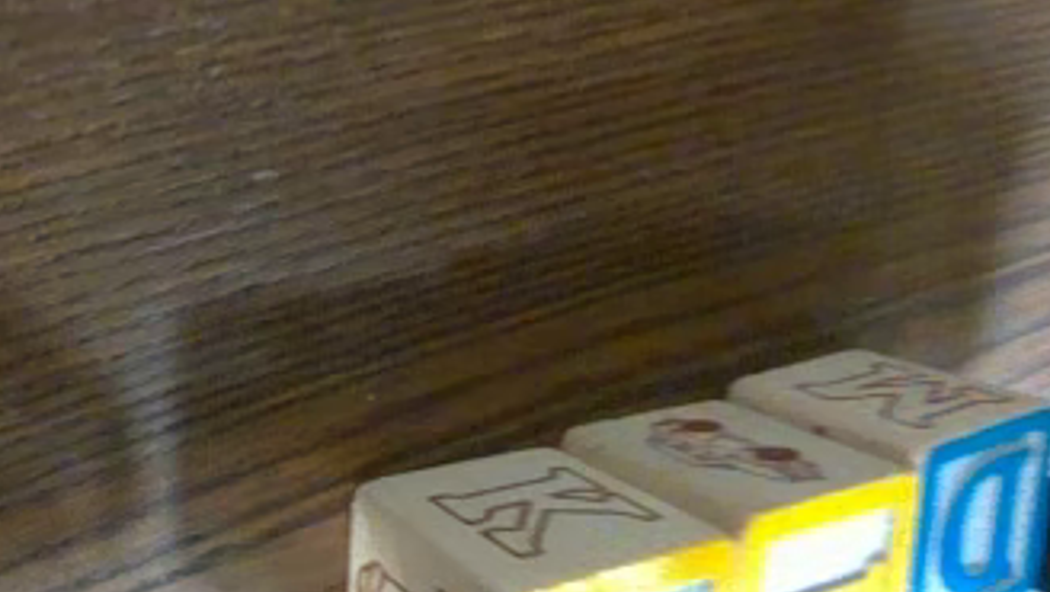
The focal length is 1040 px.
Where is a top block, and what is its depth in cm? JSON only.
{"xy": [961, 430], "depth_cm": 12.8}
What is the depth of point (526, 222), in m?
0.12
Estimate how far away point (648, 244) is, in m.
0.14
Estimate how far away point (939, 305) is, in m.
0.17
